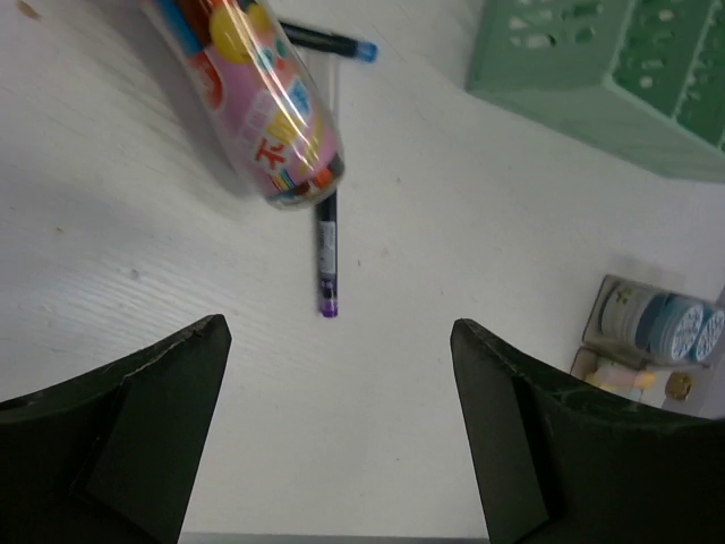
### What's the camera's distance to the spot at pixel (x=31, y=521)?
2.6 in

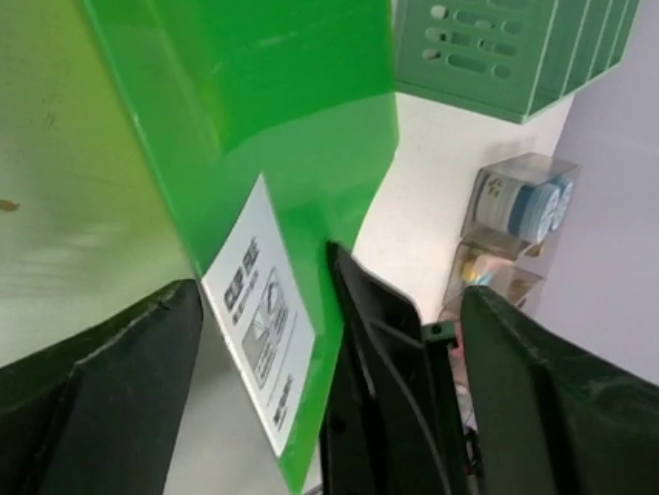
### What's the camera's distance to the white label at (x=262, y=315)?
7.1 in

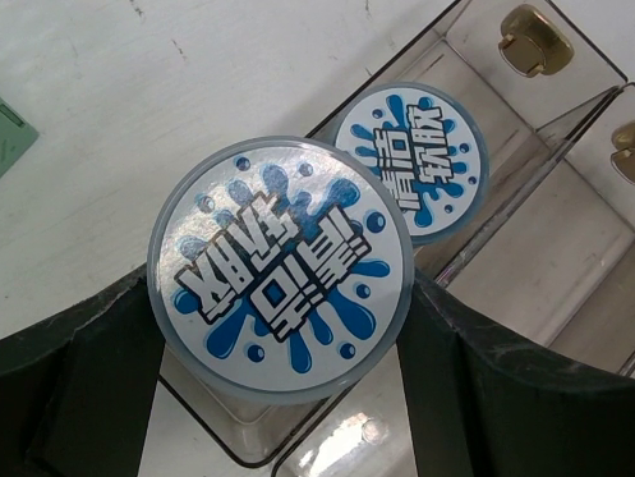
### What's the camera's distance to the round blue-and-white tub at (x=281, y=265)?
4.6 in

